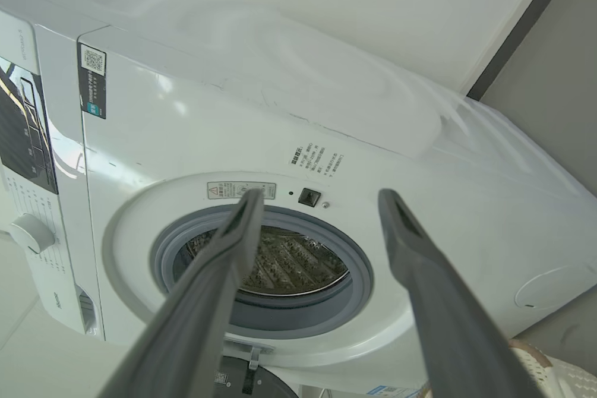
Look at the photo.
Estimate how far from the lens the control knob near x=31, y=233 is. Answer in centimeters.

The camera is 37.7 cm from the control knob near x=31, y=233.

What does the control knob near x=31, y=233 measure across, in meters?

I'd put it at 0.055 m.

